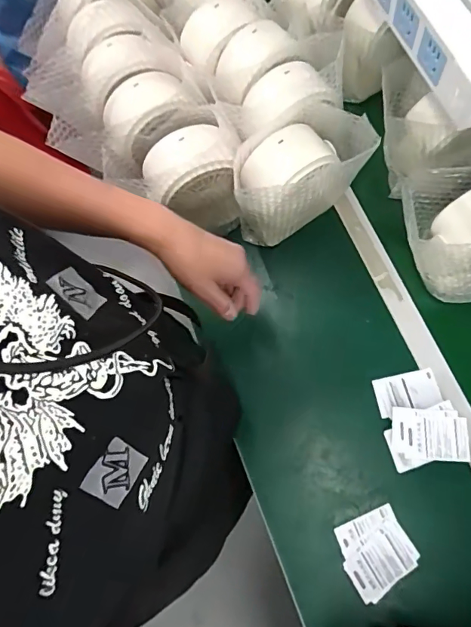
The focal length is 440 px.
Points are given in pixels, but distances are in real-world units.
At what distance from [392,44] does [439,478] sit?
0.625 m

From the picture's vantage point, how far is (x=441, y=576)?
1.959ft

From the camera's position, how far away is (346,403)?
66.6 cm

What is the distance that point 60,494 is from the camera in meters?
0.259

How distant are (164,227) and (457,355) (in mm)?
608

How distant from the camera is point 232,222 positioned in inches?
29.08

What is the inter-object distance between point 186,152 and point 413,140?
1.087 feet

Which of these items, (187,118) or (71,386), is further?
(187,118)

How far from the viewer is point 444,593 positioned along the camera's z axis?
0.589 m

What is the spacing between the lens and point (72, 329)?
0.990 ft

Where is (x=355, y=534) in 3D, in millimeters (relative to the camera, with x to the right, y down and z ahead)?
(167, 296, 626)

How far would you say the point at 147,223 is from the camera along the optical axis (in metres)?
0.464

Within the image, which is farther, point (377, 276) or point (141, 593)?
point (377, 276)

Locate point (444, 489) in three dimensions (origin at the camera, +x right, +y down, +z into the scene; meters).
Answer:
(0.292, 0.238, 0.613)

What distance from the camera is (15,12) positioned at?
103.5cm

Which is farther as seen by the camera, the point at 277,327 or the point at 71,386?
the point at 277,327

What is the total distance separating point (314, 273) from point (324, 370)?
0.158 m

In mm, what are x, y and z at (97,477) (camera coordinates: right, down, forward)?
(-79, 93, 286)

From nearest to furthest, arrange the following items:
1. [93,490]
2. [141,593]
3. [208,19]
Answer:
[93,490], [141,593], [208,19]

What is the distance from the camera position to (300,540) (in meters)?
0.652

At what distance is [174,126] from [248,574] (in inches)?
48.08

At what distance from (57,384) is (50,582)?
0.321 feet

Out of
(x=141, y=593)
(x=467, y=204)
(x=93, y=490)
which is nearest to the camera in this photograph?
(x=93, y=490)
